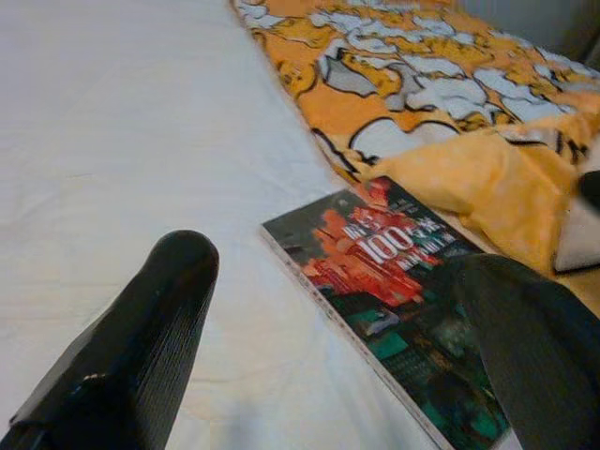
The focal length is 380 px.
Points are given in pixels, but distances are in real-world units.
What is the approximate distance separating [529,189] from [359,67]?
31.9 centimetres

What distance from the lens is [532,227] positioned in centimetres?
32.4

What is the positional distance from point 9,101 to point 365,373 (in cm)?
43.1

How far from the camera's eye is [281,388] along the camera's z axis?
216mm

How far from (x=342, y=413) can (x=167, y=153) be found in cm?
27.8

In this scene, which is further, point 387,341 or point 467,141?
point 467,141

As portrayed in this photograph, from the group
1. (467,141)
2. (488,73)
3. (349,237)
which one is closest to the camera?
(349,237)

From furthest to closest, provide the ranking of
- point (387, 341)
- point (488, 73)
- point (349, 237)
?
point (488, 73), point (349, 237), point (387, 341)

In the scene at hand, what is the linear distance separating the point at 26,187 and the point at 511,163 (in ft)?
1.368

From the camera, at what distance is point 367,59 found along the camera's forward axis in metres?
0.621

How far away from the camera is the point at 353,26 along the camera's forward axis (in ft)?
2.552

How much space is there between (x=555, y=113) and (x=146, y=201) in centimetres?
59.8

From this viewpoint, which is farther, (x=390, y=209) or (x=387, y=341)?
(x=390, y=209)

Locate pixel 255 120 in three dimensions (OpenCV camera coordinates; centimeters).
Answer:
(-5.4, -12.1, 43.7)

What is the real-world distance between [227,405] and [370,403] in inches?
3.21

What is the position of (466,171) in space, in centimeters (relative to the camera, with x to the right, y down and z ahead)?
(15.2, -5.0, 35.2)

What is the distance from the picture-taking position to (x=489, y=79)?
2.178ft

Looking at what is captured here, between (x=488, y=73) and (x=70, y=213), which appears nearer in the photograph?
(x=70, y=213)

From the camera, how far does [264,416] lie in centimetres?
20.3

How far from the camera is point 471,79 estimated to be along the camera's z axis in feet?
2.127

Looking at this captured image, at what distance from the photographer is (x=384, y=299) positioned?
26.8 cm

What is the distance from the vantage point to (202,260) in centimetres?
8.8

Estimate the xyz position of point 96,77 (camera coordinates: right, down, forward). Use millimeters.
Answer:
(-250, -179, 457)
